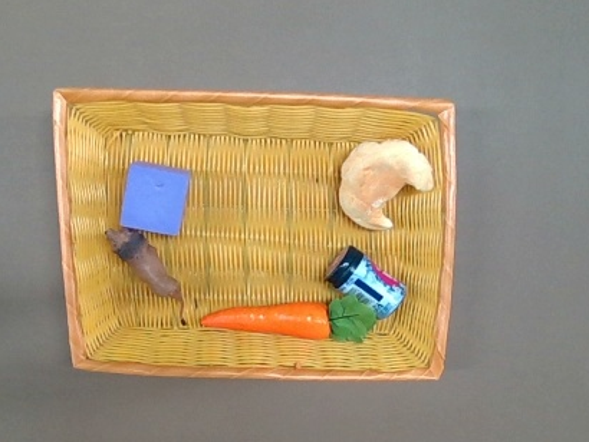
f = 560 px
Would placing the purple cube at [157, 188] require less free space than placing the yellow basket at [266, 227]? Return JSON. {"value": "yes"}
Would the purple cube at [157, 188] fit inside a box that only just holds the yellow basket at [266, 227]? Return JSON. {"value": "yes"}
